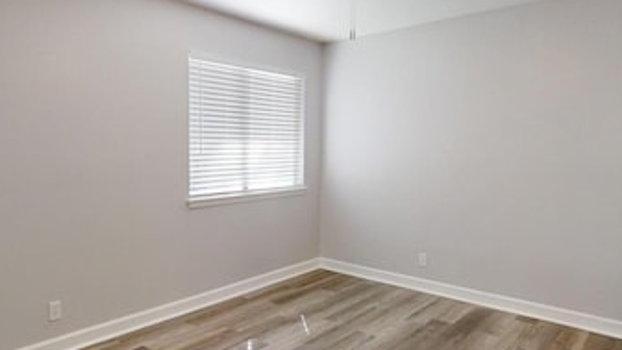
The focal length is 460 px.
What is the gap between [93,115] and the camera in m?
2.82

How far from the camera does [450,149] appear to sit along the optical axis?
4.18 meters

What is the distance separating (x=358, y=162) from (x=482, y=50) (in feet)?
4.82

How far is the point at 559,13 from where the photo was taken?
3.67m

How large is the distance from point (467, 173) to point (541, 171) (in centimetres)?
54

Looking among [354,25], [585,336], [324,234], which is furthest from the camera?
[324,234]

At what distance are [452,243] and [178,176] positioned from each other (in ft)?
7.99

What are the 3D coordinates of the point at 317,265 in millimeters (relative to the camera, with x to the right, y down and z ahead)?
(21, 972, 4968)

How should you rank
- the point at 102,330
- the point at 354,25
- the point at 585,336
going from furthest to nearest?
the point at 354,25 > the point at 585,336 > the point at 102,330

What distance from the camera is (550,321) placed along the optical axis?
3.76 metres

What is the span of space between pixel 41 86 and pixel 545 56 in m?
3.56

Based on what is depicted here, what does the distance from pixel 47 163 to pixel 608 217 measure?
3812 millimetres

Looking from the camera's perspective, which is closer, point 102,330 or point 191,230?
point 102,330

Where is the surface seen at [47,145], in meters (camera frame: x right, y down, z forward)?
(-1.62, -0.18, 2.59)

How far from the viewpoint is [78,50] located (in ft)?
8.91

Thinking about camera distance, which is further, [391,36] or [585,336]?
[391,36]

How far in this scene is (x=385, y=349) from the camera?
3.09m

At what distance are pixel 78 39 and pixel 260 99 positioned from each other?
1778 mm

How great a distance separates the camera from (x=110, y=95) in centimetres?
291

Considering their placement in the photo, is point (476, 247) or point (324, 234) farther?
point (324, 234)

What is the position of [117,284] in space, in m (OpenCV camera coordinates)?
(-1.36, 0.76, 3.03)

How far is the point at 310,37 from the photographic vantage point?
4.62 metres

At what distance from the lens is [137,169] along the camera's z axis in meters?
3.12
